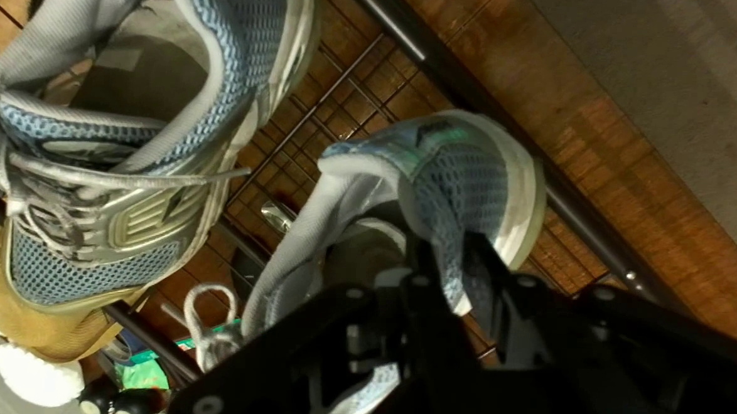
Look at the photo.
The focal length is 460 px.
The spot at pixel (551, 321) vs the spot at pixel (678, 266), which is nearer the lens?

spot at pixel (551, 321)

Work out how far the spot at pixel (124, 374) is from the camera's viewpoint. Use inches.

31.0

How much distance separates the camera from the spot at pixel (360, 307)? Use inches.

4.6

